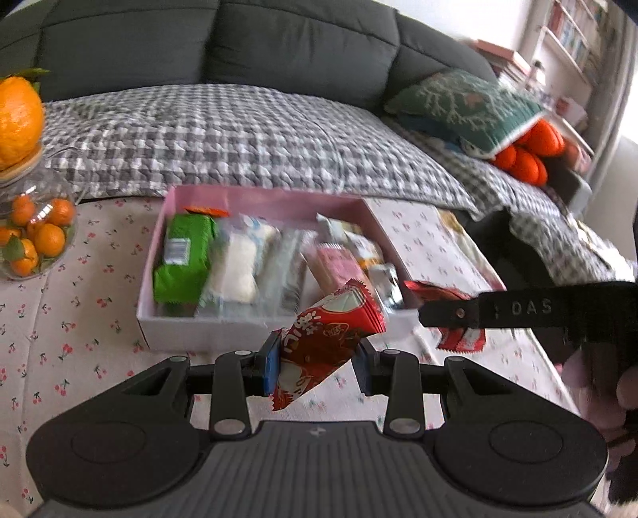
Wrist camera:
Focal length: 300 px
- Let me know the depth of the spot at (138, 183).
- 12.6 inches
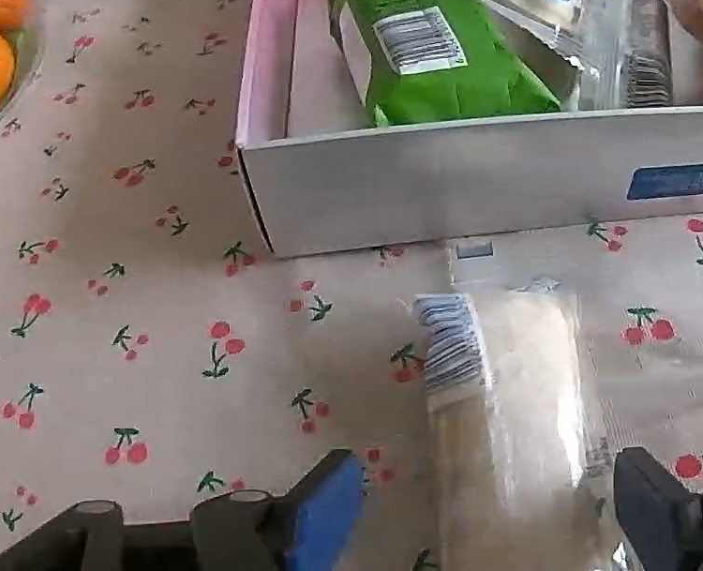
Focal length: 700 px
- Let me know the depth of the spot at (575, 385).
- 5.9 inches
